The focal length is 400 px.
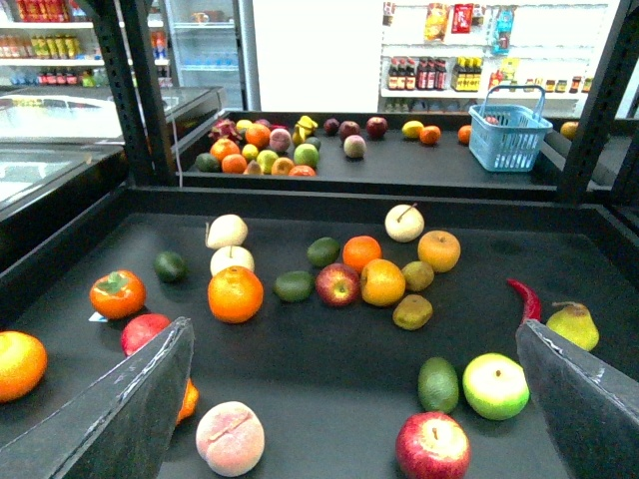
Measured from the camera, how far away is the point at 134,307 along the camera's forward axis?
70.8cm

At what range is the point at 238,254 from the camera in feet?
2.550

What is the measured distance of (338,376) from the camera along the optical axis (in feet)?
1.978

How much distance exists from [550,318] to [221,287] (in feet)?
1.810

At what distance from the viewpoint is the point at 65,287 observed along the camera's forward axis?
2.612 feet

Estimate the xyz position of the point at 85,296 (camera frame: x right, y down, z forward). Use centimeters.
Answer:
(-45.7, 10.3, 77.0)

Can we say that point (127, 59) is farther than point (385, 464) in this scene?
Yes

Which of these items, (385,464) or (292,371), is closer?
(385,464)

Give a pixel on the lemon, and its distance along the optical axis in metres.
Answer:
(414, 129), 1.644 metres

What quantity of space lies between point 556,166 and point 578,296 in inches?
23.94

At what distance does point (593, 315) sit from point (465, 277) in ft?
0.749

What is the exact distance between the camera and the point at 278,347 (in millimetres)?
656

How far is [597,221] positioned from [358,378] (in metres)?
0.712

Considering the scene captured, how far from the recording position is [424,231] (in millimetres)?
995

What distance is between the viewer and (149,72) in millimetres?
940

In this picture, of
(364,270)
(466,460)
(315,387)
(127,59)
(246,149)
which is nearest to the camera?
(466,460)

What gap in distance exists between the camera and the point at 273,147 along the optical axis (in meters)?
1.493

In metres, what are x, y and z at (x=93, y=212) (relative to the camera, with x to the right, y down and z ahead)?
(-0.542, -0.077, 0.946)
